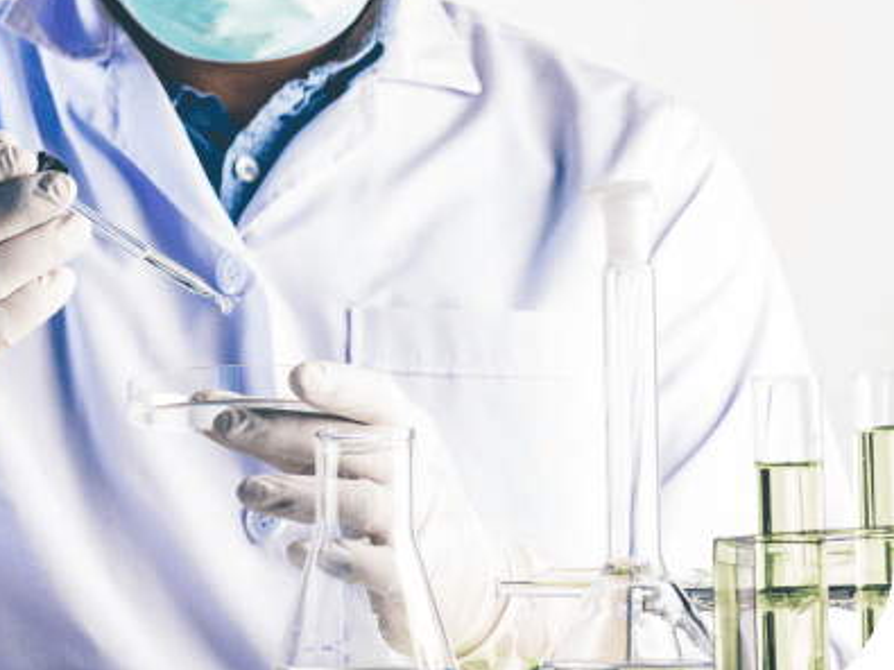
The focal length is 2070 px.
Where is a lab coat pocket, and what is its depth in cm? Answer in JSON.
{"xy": [508, 413], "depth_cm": 126.0}
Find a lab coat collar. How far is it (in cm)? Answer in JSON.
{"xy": [98, 32], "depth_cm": 128.9}
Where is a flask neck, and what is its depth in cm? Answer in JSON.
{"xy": [632, 417], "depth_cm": 76.0}
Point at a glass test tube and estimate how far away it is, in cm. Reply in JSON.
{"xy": [791, 537], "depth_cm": 73.0}
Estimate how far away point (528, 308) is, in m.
1.272
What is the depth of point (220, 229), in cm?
122.5
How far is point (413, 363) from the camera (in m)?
1.247
